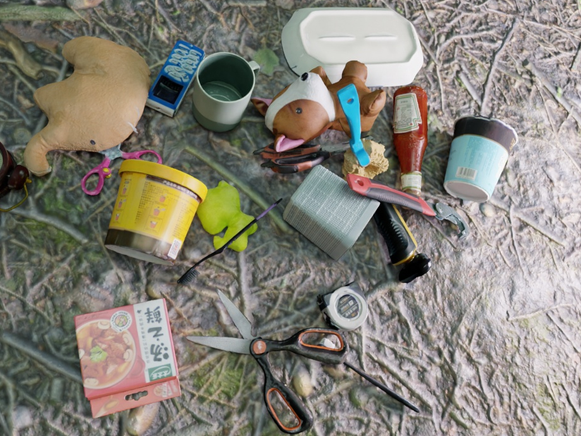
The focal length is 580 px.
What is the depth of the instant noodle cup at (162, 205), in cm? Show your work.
Edges: (166, 165), (140, 259)
Actual size parallel to the image plane ≈ 13.1 cm
Size in the image = √((166 - 140)² + (259 - 165)²) = 98 px
Depth = focal length · actual size / size in the image = 580 · 13.1 / 98 = 77.5 cm
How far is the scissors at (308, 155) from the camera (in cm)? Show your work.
Edges: (253, 151), (350, 148)
Actual size parallel to the image plane ≈ 15.4 cm
Size in the image = √((350 - 253)² + (151 - 148)²) = 97 px
Depth = focal length · actual size / size in the image = 580 · 15.4 / 97 = 92.1 cm
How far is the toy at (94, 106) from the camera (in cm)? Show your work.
Edges: (136, 52), (31, 172)
Actual size parallel to the image plane ≈ 22.5 cm
Size in the image = √((136 - 31)² + (172 - 52)²) = 159 px
Depth = focal length · actual size / size in the image = 580 · 22.5 / 159 = 82.1 cm
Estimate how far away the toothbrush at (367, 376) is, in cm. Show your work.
Edges: (322, 340), (415, 412)
Actual size parallel to the image plane ≈ 17.1 cm
Size in the image = √((415 - 322)² + (412 - 340)²) = 118 px
Depth = focal length · actual size / size in the image = 580 · 17.1 / 118 = 84.1 cm
